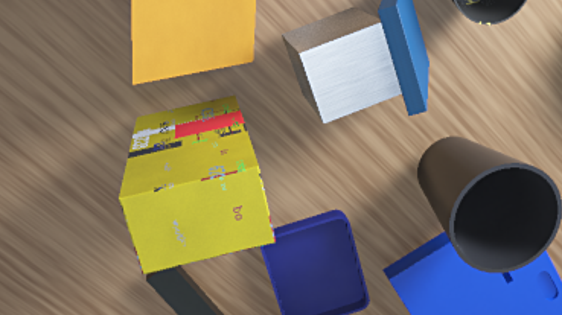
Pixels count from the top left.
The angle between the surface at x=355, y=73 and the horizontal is 0 deg.
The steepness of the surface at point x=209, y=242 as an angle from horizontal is 0 deg.
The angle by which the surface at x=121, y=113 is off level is 0 deg.
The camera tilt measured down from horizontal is 72 deg.
